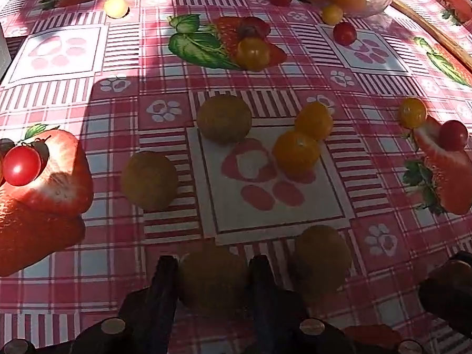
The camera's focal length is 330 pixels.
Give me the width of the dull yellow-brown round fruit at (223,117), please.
about 0.027 m
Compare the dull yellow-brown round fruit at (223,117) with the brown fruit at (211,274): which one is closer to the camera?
the brown fruit
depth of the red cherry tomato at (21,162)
about 0.133 m
